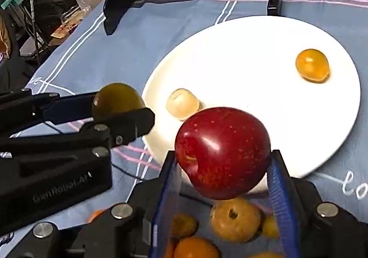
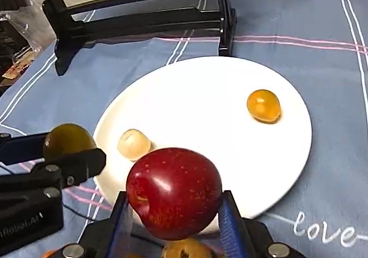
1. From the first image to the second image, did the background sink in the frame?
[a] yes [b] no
[a] yes
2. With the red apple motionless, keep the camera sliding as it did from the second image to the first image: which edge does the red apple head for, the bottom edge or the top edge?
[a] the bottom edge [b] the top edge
[b] the top edge
